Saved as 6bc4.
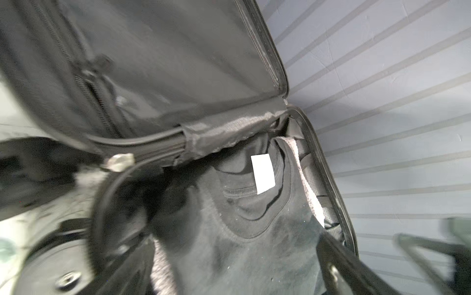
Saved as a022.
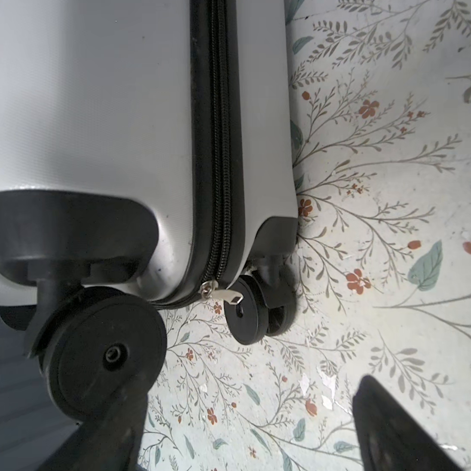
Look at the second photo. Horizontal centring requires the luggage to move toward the right.
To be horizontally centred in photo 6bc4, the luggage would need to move right.
